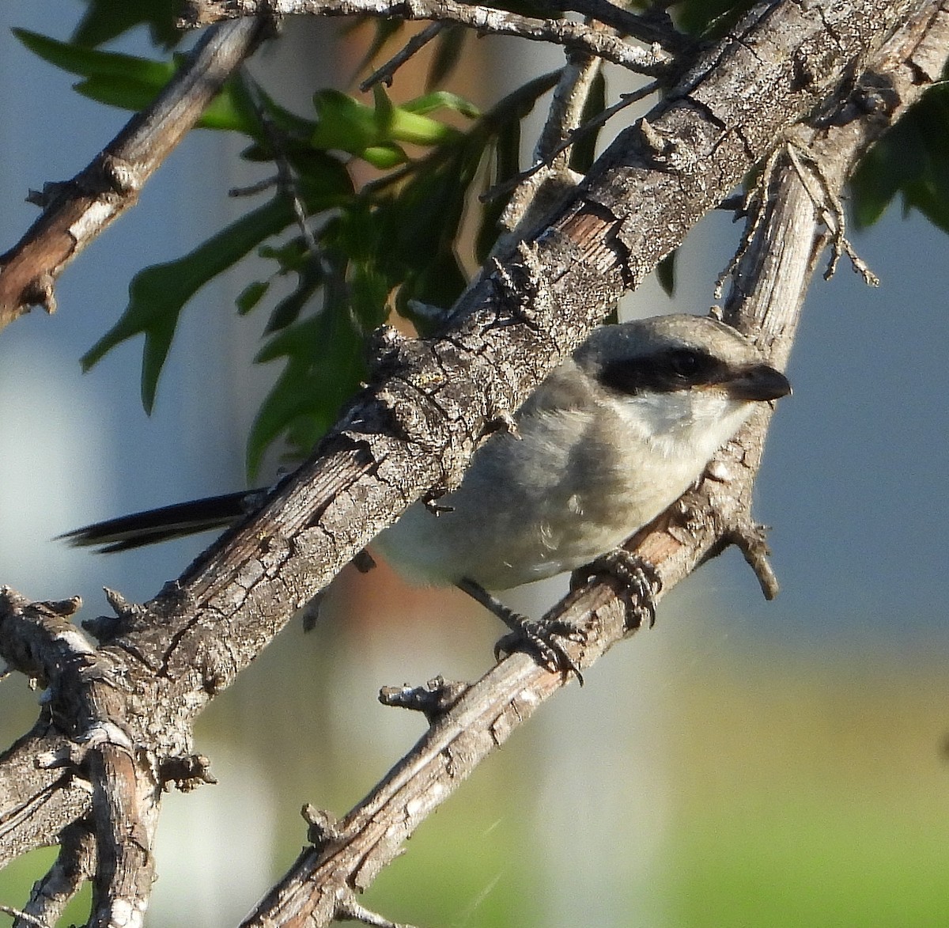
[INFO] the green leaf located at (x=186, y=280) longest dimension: 0.068 m
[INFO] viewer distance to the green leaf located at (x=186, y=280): 0.436 m
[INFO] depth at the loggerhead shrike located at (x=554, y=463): 0.536 m
